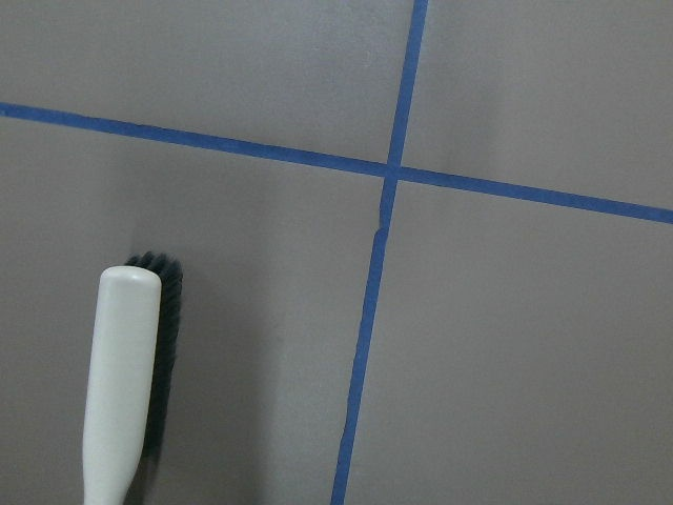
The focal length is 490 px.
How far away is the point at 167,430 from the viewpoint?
371 mm

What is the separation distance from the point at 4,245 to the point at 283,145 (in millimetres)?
221

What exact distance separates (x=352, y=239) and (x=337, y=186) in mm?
41

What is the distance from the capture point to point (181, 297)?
36.5 cm

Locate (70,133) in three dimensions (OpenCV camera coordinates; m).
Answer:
(-0.197, -0.087, 0.358)

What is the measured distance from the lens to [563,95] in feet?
1.18

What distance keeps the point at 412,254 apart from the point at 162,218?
0.619 feet

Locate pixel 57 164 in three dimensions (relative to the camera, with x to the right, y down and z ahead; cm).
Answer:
(-20.7, -6.4, 35.9)

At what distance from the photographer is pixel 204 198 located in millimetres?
361

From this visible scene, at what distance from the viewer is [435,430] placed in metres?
0.37

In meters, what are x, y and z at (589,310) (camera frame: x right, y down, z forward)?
(0.191, 0.045, 0.368)

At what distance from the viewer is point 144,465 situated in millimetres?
372

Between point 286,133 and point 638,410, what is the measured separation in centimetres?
34.2

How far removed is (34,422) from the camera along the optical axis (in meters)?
0.37

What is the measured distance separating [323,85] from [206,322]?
0.20 m

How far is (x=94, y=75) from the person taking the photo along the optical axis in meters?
0.36

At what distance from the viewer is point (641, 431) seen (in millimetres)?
374
